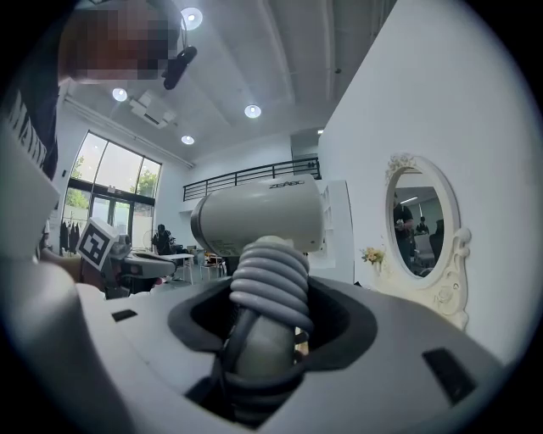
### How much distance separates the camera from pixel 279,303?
approximately 70 mm

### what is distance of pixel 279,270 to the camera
approximately 82 mm

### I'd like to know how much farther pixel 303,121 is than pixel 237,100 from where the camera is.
approximately 617 mm

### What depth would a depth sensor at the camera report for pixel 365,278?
approximately 1025 mm

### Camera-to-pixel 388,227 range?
approximately 659 mm

